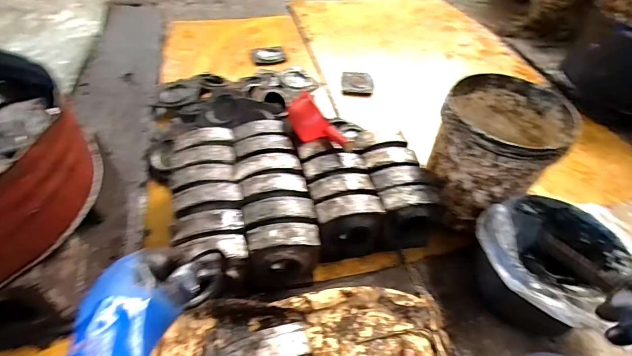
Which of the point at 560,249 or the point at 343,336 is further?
the point at 343,336

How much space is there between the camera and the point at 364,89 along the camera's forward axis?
55.85 inches

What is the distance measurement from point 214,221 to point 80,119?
691 mm

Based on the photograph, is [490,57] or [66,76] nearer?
[66,76]

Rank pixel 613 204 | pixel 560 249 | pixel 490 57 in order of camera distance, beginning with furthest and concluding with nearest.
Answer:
pixel 490 57 > pixel 613 204 > pixel 560 249

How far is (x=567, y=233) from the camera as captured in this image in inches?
34.14

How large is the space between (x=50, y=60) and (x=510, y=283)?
1.63 m

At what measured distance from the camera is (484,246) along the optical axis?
815 millimetres

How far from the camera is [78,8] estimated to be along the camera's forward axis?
61.45 inches

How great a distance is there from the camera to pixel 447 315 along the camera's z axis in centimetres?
84.3

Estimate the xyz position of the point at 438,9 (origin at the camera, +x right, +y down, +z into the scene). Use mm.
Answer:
(623, -856, 1836)

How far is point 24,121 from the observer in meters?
0.65

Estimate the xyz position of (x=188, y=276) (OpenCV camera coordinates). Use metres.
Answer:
(-0.144, 0.111, 0.407)

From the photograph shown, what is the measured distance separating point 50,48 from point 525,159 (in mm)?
1682

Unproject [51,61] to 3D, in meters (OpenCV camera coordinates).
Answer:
(-0.972, -0.428, 1.328)

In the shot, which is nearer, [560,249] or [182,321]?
[560,249]

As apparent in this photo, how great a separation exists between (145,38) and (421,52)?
120.9 cm

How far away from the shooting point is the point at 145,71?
1.42m

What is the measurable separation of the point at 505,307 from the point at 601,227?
0.930 ft

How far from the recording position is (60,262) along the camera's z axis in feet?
2.55

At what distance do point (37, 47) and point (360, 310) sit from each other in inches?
61.54

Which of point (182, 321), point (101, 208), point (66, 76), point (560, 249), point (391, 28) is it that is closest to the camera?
point (560, 249)

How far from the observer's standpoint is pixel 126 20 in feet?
5.17
